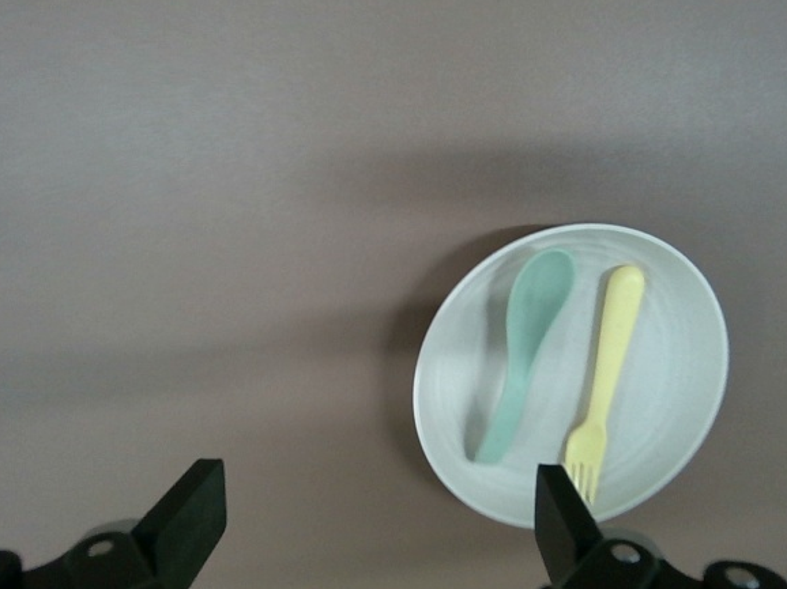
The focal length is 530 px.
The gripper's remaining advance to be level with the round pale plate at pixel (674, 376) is seven inches.
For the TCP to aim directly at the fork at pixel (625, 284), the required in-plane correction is five inches to the right and two inches up.
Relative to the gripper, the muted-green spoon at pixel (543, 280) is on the right.
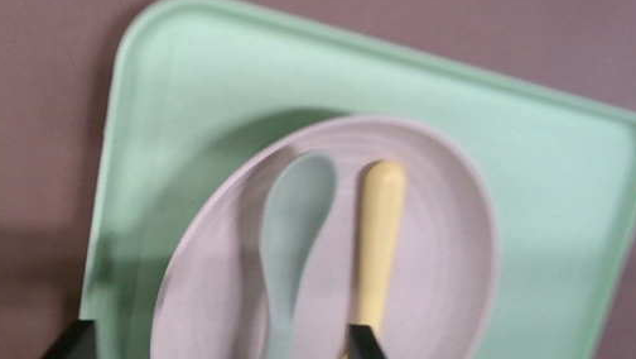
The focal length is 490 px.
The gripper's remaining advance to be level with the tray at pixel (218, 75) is two inches.
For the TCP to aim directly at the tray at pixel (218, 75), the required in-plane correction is zero inches to the left and four inches up.
